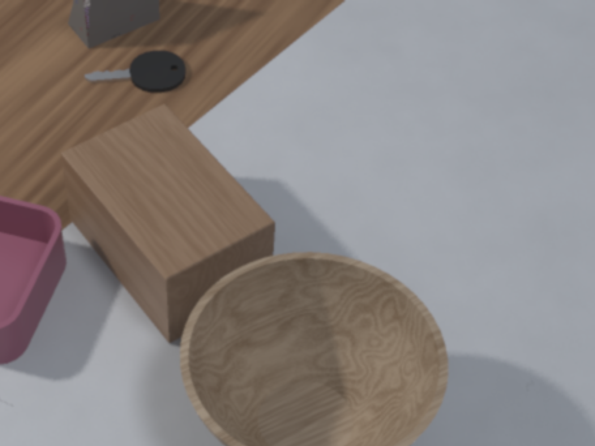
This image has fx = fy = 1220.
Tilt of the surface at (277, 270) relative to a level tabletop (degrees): 75°
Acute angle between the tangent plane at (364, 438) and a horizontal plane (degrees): 52°
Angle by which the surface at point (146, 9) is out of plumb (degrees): 0°
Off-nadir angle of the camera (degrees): 41°
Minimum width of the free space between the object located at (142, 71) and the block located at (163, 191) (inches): 2.1 inches
